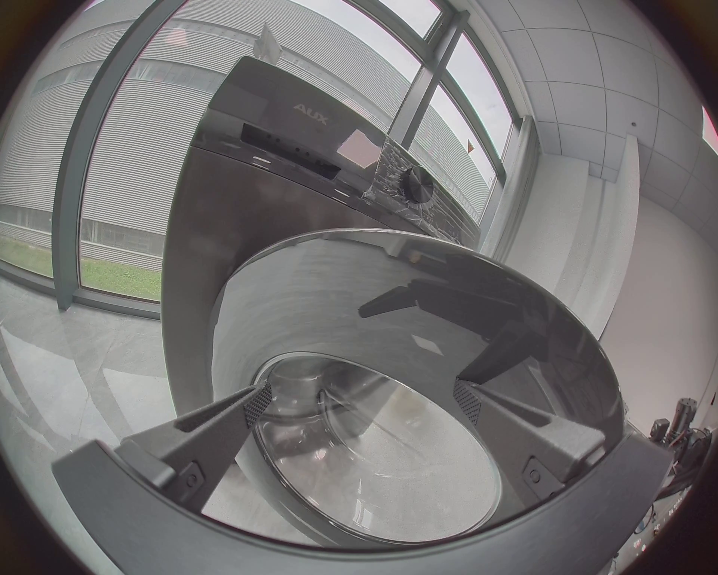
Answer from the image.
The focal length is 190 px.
### Who's farther from the camera here, the surface at (193, 243) or the surface at (379, 447)?
The surface at (379, 447).

### Who's farther from the camera here, the surface at (205, 337) or the surface at (285, 457)?
The surface at (285, 457).

### Who's farther from the camera here, the surface at (226, 261) or the surface at (493, 156)?
The surface at (493, 156).

### So how far away from us is the surface at (249, 202) in this picture in centimeters?
Somewhere near 18.4 centimeters.

### Find the distance between the surface at (193, 243) and the surface at (249, 202). (Unit: centimeters)
I get 7.8 centimeters.

### Determine the distance from the surface at (226, 261) to the surface at (285, 457). (Unit: centimeters)
It's about 61.7 centimeters.

